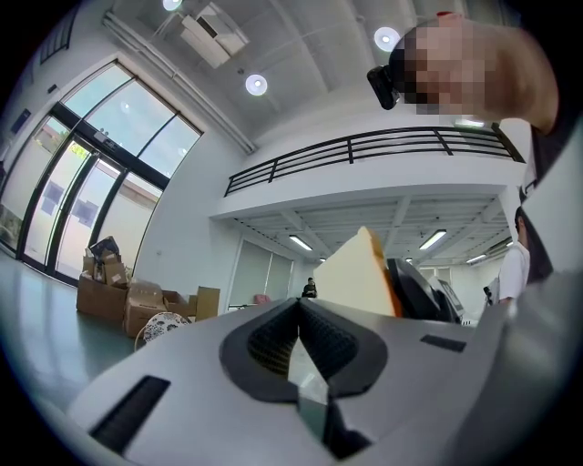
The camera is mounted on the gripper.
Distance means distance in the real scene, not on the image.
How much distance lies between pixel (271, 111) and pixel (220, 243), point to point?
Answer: 4.18 m.
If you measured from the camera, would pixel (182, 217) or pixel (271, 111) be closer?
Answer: Pixel (182, 217).
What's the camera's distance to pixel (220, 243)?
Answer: 3.30 m.
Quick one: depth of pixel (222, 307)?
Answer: 3.15 m.
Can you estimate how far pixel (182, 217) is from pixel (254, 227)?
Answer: 1.98 m.
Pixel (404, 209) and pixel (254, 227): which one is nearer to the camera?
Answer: Pixel (404, 209).
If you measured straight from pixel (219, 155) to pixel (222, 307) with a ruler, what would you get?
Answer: 4.13 m.
